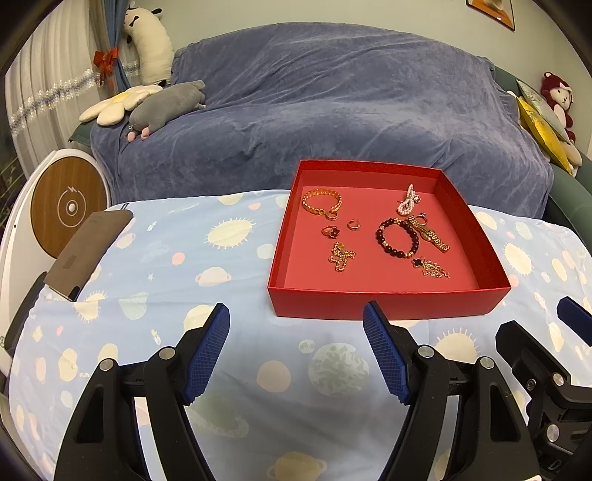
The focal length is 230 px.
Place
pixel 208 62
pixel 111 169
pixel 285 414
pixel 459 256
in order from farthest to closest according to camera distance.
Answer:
pixel 208 62, pixel 111 169, pixel 459 256, pixel 285 414

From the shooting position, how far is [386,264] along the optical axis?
9.85 inches

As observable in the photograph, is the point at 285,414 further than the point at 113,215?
No

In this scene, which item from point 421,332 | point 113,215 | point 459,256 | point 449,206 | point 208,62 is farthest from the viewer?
point 208,62

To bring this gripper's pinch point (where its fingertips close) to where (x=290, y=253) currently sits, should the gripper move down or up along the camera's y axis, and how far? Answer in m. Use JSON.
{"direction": "up", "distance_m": 0.029}

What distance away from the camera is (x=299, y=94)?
0.875 metres

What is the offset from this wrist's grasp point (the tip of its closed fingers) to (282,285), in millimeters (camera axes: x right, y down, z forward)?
(-15, 3, 103)

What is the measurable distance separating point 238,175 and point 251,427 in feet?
2.537

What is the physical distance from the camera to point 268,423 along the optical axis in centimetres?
14.4

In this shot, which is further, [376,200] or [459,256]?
[376,200]

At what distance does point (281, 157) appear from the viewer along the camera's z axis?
72.0 centimetres

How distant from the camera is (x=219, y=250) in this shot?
0.919 ft

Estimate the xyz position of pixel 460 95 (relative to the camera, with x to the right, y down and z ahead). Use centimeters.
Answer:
(84.6, -79.5, 75.9)

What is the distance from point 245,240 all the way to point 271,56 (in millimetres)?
1136

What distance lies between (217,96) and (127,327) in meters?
1.245

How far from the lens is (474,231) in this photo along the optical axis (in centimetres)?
22.5

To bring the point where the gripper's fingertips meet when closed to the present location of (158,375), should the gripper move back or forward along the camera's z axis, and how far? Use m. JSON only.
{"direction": "back", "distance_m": 0.074}

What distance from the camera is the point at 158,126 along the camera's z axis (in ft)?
2.564

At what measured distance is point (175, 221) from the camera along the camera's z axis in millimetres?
328

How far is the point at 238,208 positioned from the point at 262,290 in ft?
0.512

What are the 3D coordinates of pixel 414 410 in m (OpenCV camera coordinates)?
(0.033, 0.046, 0.046)

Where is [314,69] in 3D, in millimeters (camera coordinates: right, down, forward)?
(81, -836, 831)

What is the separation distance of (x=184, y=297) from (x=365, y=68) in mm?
1167

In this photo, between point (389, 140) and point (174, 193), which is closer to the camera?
point (389, 140)

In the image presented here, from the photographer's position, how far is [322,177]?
35.9 cm

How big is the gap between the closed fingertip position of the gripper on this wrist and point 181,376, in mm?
80

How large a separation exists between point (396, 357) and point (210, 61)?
5.099ft
